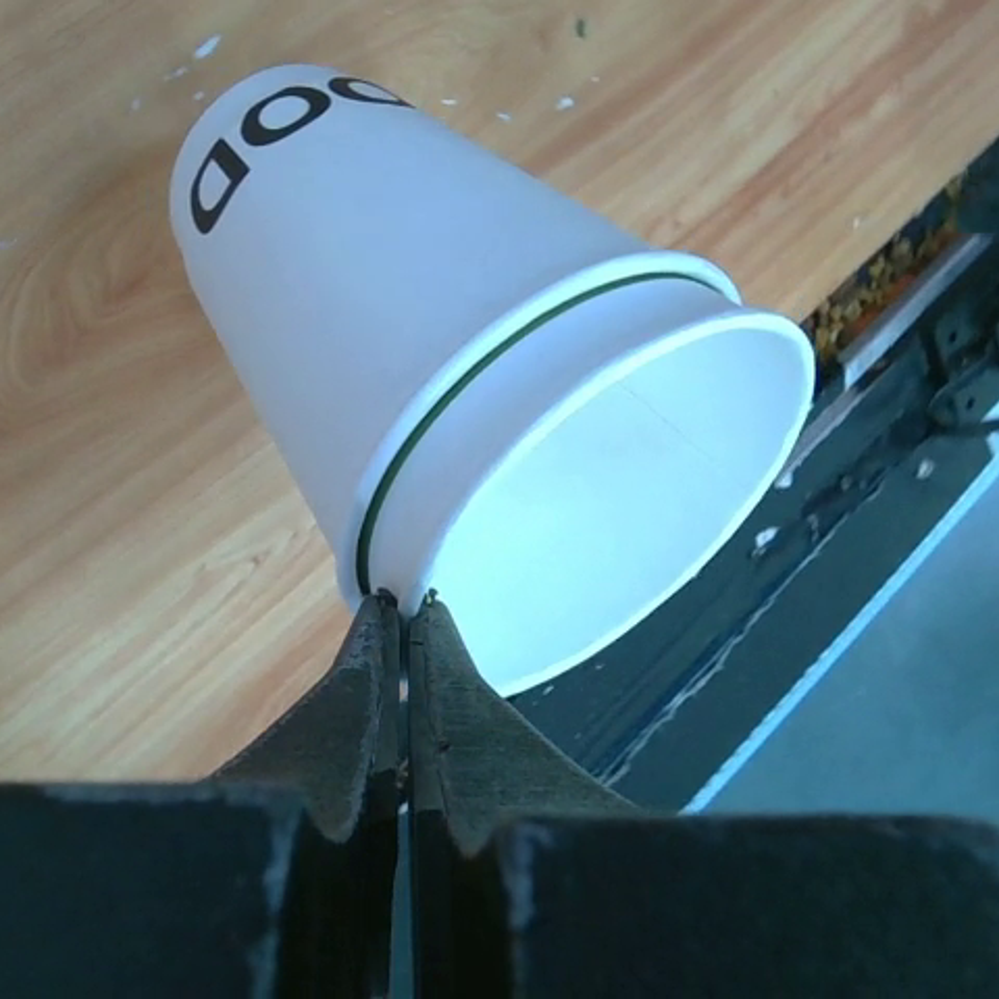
Taking its longest dimension, the white cup at 531,400 measures about 137 mm.
In reality, the white cup at 531,400 is 71 mm wide.
